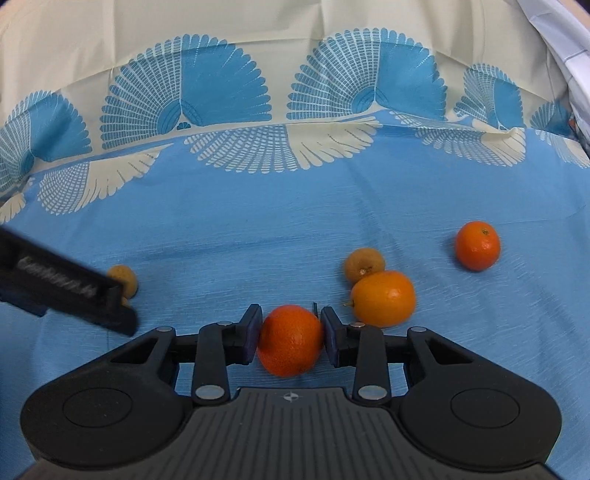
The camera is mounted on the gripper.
- Seen from the camera, which is farther off, the spot at pixel (348, 291) or the spot at pixel (274, 369)?
- the spot at pixel (348, 291)
- Could you estimate how far the spot at pixel (101, 140) is from the camera? Report lengths in inches.
- 13.1 inches
- Depth check: is the spot at pixel (490, 256) in front of the spot at pixel (244, 219) from the camera's point of view?
- yes
- Work out how far the spot at pixel (343, 342) is from the camera's viewpoint. Report lengths in inches.
- 3.7 inches
- What's the distance from my viewpoint to the spot at pixel (375, 353)? Report lengths in inches.
- 3.0 inches
- I need the actual distance from the spot at pixel (348, 291) to the spot at pixel (490, 256), not the on-screen one. Report lengths in inches.
- 4.2 inches
